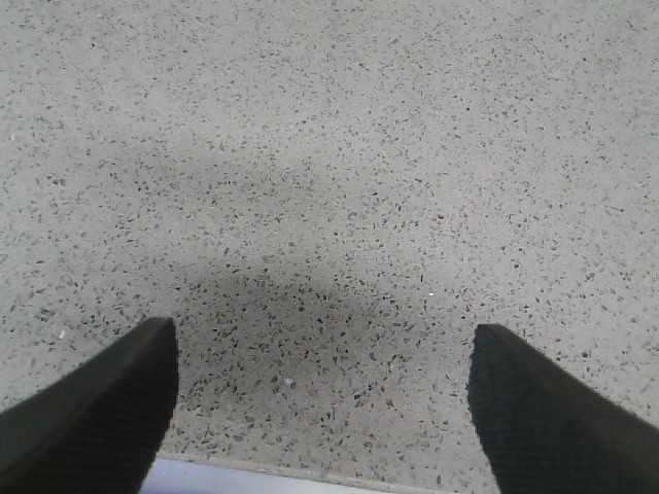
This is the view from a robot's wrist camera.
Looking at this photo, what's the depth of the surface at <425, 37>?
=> around 316mm
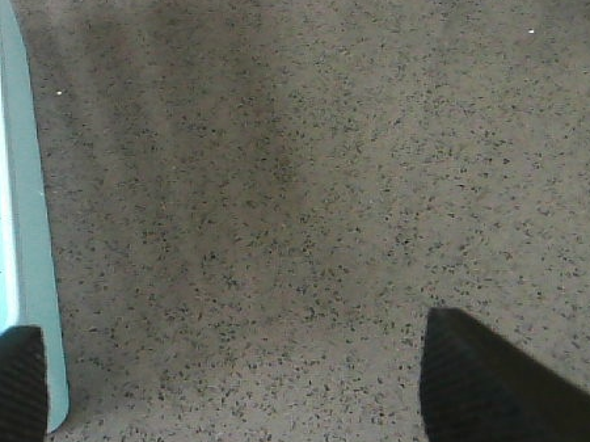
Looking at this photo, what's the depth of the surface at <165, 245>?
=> around 367mm
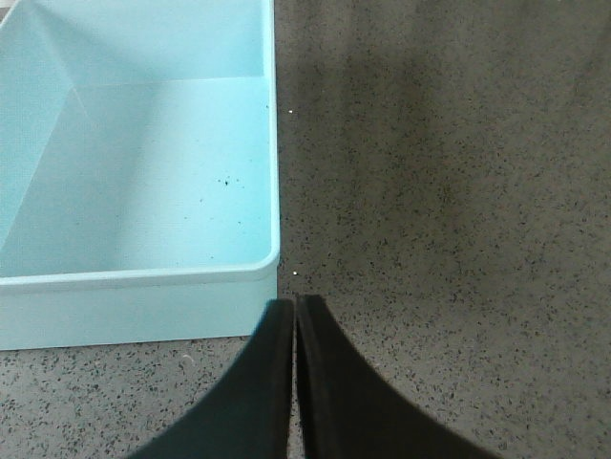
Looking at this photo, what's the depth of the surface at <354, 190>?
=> around 406mm
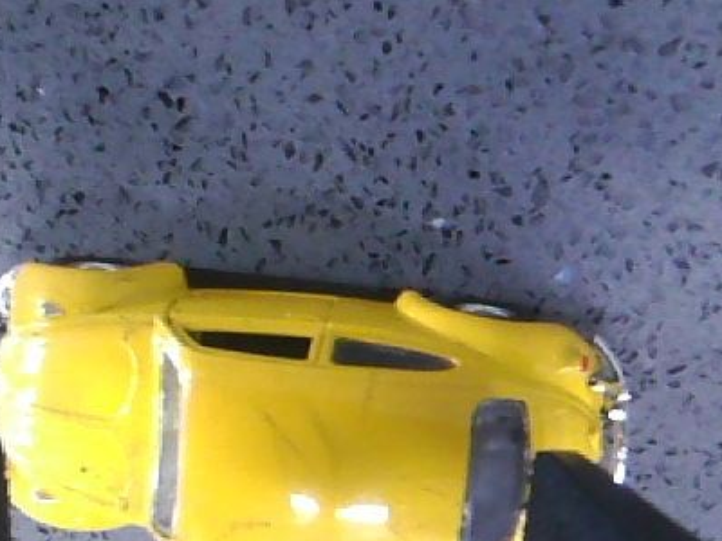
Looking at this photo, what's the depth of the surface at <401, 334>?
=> around 142mm
